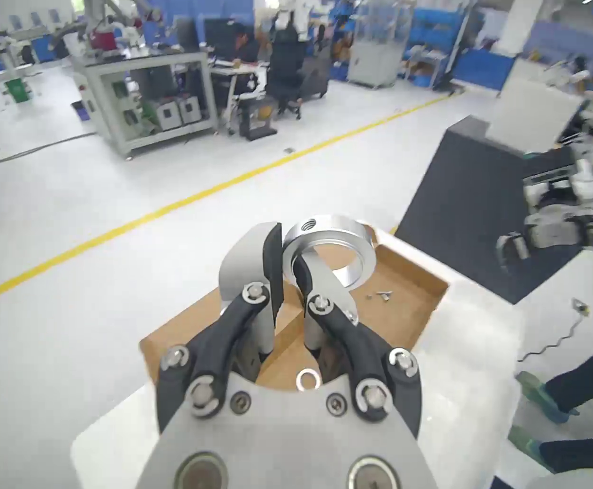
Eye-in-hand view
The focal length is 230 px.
What's the camera depth reading for the spot at pixel (x=181, y=173)?
Answer: The spot at pixel (x=181, y=173) sits about 2.33m away.
What distance is the spot at pixel (x=245, y=263) from the camera at?
Answer: 0.09m, roughly.
What is the distance between the spot at pixel (x=181, y=173) and the spot at pixel (x=132, y=58), measured point to point?
Answer: roughly 1.19m
Would you say the spot at pixel (x=132, y=58) lies more than 4m from where the camera is? Yes or no?
Answer: no
Quick one: depth of the spot at pixel (x=52, y=362)?
Answer: 1.04m from the camera.
